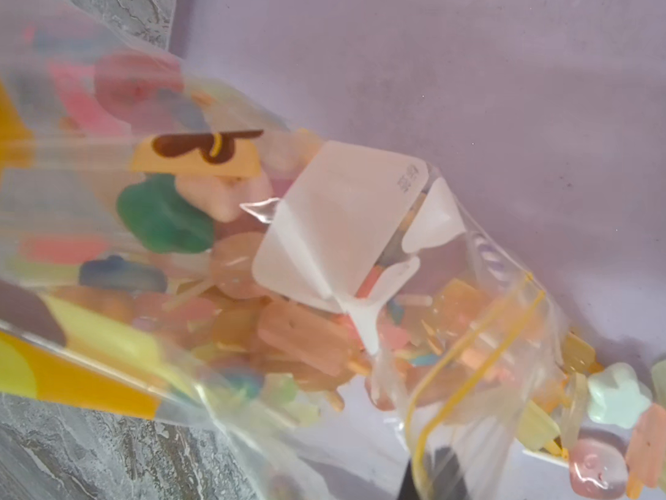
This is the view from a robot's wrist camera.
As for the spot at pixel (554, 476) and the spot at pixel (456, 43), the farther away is the spot at pixel (456, 43).
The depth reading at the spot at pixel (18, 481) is 17.4 inches.
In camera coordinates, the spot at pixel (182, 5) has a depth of 11.9 inches.
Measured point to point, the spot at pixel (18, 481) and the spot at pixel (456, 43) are 19.7 inches apart.
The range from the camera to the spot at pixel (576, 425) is 6.0 inches.
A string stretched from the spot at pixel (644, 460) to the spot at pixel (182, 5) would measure 14.0 inches.
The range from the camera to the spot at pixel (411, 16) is 8.1 inches.
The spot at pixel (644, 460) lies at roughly 5.5 inches from the camera.
